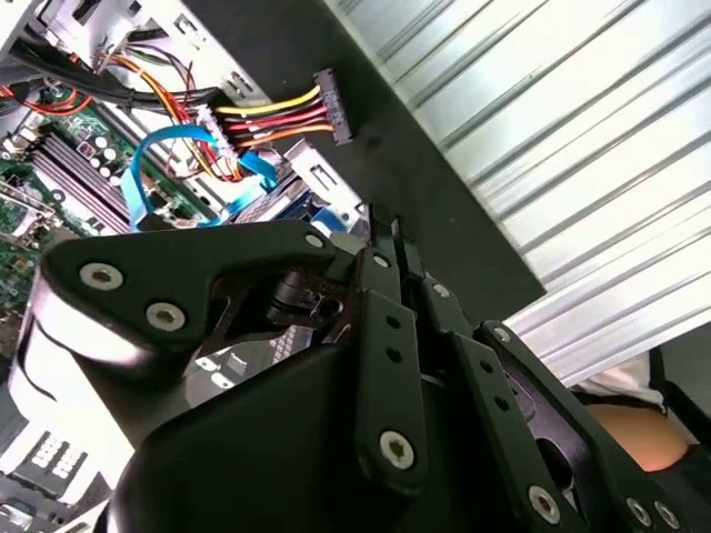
Depth estimate for the spot at pixel (280, 205), please.
1) 0.207 m 2) 0.323 m
1
Depth estimate for the spot at pixel (311, 471), please.
1) 0.093 m 2) 0.064 m
2
Please determine how far apart the spot at pixel (571, 202) and the spot at pixel (311, 471) are.
1) 0.504 m 2) 0.356 m
2
Which is more close to camera, the spot at pixel (629, 24) or the spot at pixel (571, 202)?
1) the spot at pixel (629, 24) 2) the spot at pixel (571, 202)
1
Not the pixel distance, the real one: how far is the spot at pixel (200, 219) from the spot at pixel (629, 24)?
1) 0.164 m 2) 0.700 m 3) 1.446 m 4) 0.339 m
4
How far is the spot at pixel (584, 142) from where the picture was taken?
1) 0.167 m 2) 0.333 m 3) 0.236 m
2
What's the camera's distance to the spot at pixel (200, 219)?
1) 0.357 m 2) 0.873 m 3) 0.558 m
1
